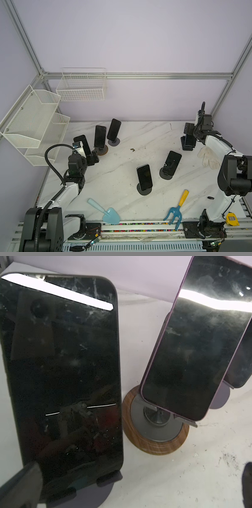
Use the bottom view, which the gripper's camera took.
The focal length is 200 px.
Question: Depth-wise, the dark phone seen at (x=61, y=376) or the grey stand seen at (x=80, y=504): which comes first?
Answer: dark phone

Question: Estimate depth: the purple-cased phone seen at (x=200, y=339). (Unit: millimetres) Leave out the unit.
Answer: 191

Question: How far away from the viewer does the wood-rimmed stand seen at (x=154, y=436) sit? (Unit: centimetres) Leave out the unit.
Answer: 24

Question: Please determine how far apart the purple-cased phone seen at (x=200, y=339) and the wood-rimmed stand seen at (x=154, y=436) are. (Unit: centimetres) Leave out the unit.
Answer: 12

